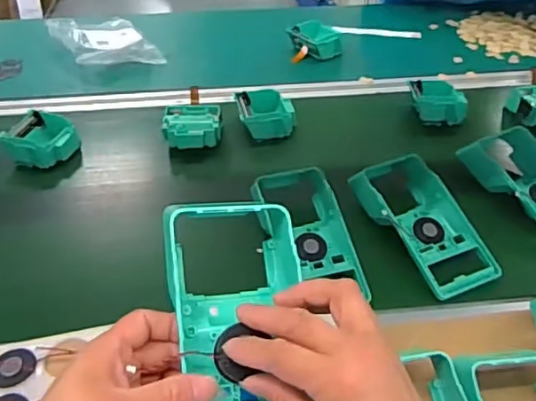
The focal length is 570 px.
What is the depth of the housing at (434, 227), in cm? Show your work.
Edge pixels: (381, 162), (470, 290)
Physical size: about 17.2 cm
Size in pixels = sqrt((470 - 381)^2 + (290 - 162)^2) = 156 px
Depth = focal length * physical size / size in pixels = 570 * 17.2 / 156 = 62.8 cm
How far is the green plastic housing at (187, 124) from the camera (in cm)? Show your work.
Edge pixels: (161, 127), (221, 127)
Physical size: about 8.2 cm
Size in pixels = 221 - 161 = 60 px
Depth = focal length * physical size / size in pixels = 570 * 8.2 / 60 = 77.9 cm
